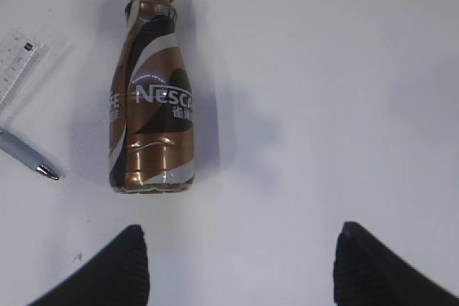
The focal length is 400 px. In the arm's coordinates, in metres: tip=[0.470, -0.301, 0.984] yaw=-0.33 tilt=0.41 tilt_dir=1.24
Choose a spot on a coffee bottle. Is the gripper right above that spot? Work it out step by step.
Coffee bottle: at (151, 97)
Where the gripper would land: (233, 180)
Error right in the picture ≈ -0.054 m
Error up in the picture ≈ 0.059 m
Picture right, in the arm's axes = (cos(yaw), sin(yaw)) = (cos(-0.33), sin(-0.33)) = (0.946, -0.324)
Picture up, in the arm's axes = (-sin(yaw), cos(yaw)) = (0.324, 0.946)
Move = error right × picture right + error up × picture up = -0.054 × (0.946, -0.324) + 0.059 × (0.324, 0.946) = (-0.032, 0.073) m
Goal = tip + move = (0.470, -0.301) + (-0.032, 0.073) = (0.438, -0.228) m
Distance to move = √((-0.032)² + 0.073²) = 0.080 m
Lined up (within 0.02 m)? 0.080 ≥ 0.02, so no
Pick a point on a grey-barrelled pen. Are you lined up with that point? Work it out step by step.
Grey-barrelled pen: at (4, 139)
Where the gripper would land: (233, 180)
Error right in the picture ≈ -0.173 m
Error up in the picture ≈ 0.032 m
Picture right, in the arm's axes = (cos(yaw), sin(yaw)) = (cos(-0.33), sin(-0.33)) = (0.946, -0.324)
Picture up, in the arm's axes = (-sin(yaw), cos(yaw)) = (0.324, 0.946)
Move = error right × picture right + error up × picture up = -0.173 × (0.946, -0.324) + 0.032 × (0.324, 0.946) = (-0.153, 0.086) m
Goal = tip + move = (0.470, -0.301) + (-0.153, 0.086) = (0.317, -0.215) m
Distance to move = √((-0.153)² + 0.086²) = 0.176 m
Lined up (within 0.02 m)? 0.176 ≥ 0.02, so no
